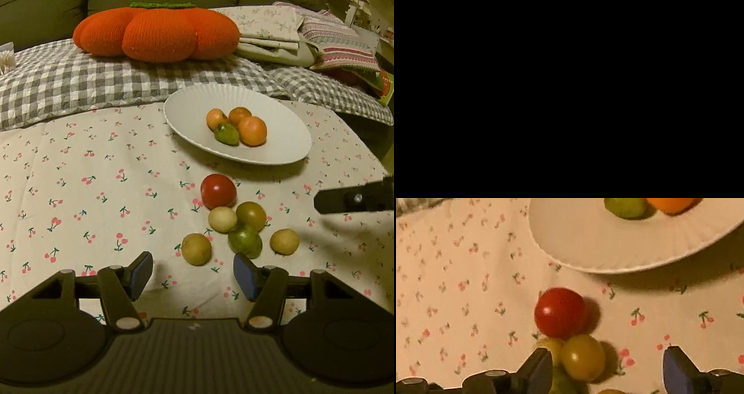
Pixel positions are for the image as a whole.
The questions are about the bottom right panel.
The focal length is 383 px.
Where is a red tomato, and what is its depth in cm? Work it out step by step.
Location: (560, 311)
Edge pixels: (559, 338), (567, 288)
Size in the image = sqrt((567 - 559)^2 + (338 - 288)^2) = 51 px
Actual size: about 3.6 cm
Depth = focal length * actual size / size in the image = 383 * 3.6 / 51 = 27.0 cm
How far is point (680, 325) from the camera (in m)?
0.24
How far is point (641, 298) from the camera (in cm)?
26.4
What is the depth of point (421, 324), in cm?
36.4
